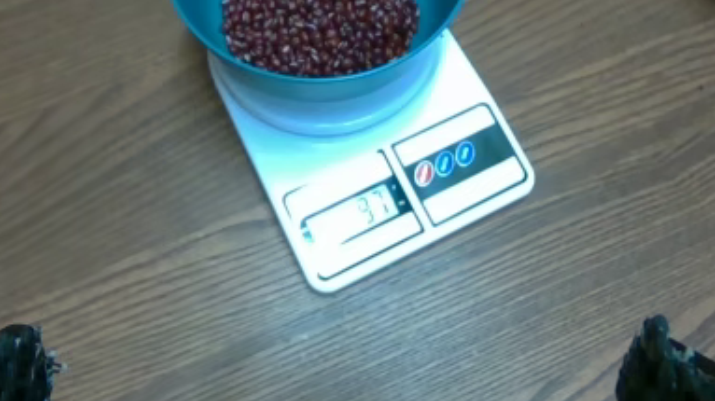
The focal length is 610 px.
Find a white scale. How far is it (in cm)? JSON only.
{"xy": [392, 165], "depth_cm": 36.6}
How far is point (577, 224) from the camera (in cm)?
37.4
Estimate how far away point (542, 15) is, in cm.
43.0
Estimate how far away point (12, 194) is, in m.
0.379
